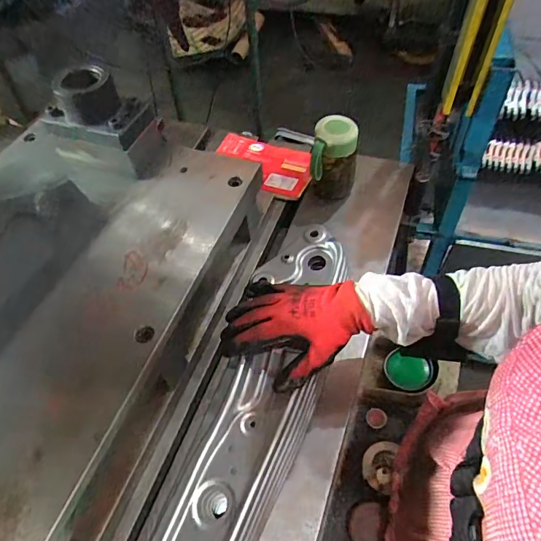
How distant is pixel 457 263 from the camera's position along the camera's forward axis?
40.52 inches

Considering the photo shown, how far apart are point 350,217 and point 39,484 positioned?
54.9cm

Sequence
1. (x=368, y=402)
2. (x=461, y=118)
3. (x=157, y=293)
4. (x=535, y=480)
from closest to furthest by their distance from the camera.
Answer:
1. (x=535, y=480)
2. (x=157, y=293)
3. (x=368, y=402)
4. (x=461, y=118)

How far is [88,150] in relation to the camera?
1.904 ft

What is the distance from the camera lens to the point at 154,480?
498 mm

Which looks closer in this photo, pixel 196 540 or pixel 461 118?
pixel 196 540

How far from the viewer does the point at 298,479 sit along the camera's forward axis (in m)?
0.48

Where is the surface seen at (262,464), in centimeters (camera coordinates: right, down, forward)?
(-0.8, 19.5, 42.9)

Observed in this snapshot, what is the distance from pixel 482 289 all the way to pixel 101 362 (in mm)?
401

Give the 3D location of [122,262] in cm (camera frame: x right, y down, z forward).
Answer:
(-17.7, -0.9, 50.9)

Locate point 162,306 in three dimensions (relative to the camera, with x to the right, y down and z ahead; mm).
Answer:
(-121, 40, 475)

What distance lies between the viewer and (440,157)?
0.87m

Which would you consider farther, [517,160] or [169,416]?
[517,160]

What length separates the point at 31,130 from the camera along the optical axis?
0.68 meters

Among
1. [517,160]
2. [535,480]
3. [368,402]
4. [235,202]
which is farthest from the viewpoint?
[517,160]

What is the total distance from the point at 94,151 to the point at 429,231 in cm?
79.0

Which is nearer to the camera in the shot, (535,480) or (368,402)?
(535,480)

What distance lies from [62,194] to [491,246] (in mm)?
926

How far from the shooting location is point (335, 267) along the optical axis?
559mm

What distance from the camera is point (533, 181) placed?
1041 millimetres

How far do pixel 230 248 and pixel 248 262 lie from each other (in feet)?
0.11

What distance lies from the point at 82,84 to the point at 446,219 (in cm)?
82.4

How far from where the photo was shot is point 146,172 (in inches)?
23.21
